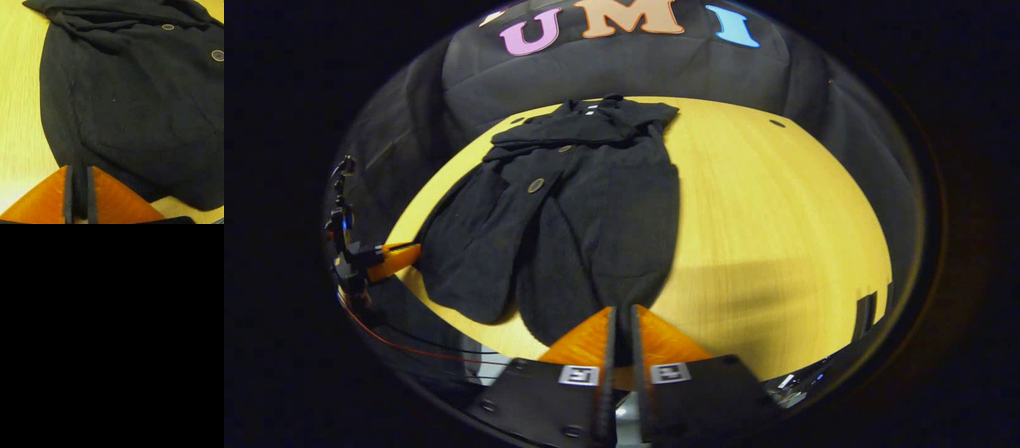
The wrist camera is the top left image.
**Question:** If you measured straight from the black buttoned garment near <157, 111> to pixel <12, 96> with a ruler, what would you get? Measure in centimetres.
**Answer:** about 13.1cm

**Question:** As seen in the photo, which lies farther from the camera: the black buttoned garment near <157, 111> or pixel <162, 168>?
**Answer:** the black buttoned garment near <157, 111>

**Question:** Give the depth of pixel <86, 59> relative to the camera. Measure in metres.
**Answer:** about 0.210m

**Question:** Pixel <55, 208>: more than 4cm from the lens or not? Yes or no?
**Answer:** yes

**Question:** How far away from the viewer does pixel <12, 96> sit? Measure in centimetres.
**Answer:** about 16.9cm

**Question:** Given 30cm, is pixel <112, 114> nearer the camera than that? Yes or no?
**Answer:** yes

